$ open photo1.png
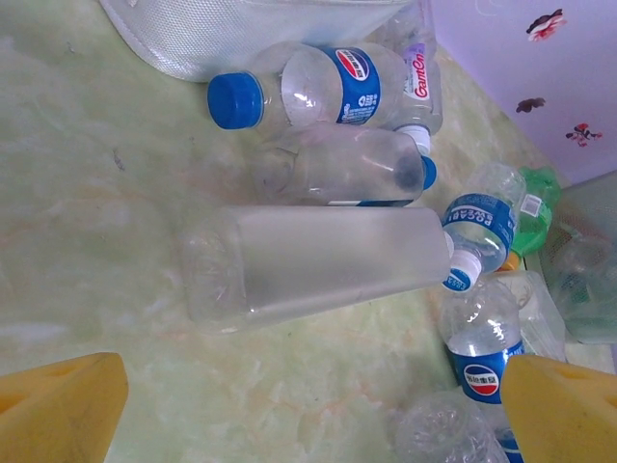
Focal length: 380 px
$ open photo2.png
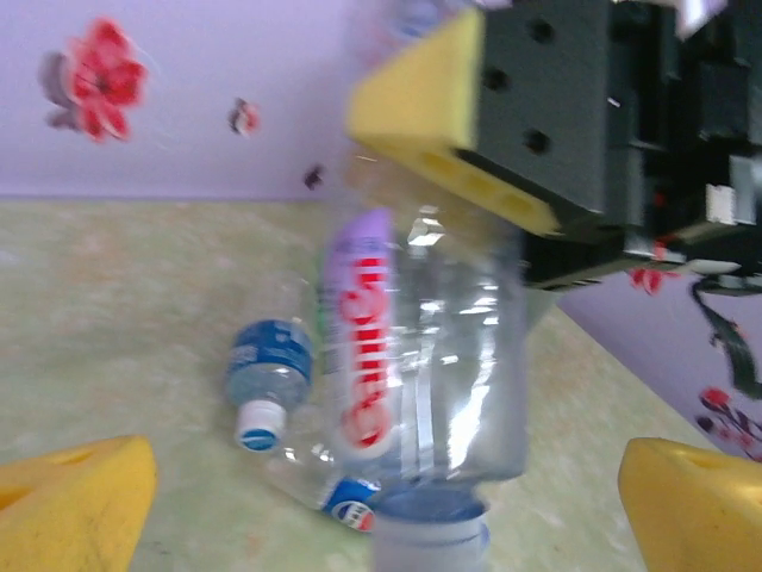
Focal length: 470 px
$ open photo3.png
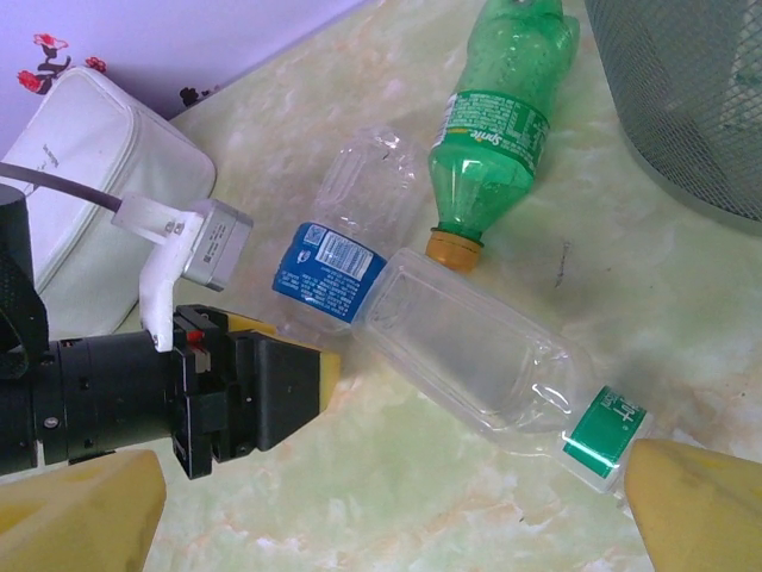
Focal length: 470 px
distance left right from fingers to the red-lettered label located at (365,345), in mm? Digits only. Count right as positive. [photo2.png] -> -5
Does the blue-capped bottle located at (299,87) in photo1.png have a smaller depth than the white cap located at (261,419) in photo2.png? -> yes
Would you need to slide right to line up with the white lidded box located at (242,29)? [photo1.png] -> no
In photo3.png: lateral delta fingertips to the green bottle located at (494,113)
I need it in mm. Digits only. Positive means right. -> 56
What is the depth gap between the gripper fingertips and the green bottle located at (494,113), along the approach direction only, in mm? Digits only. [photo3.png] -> 191
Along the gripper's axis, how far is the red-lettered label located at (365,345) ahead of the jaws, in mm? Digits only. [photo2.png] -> 24
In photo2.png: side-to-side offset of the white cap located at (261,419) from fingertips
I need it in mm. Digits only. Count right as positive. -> -83
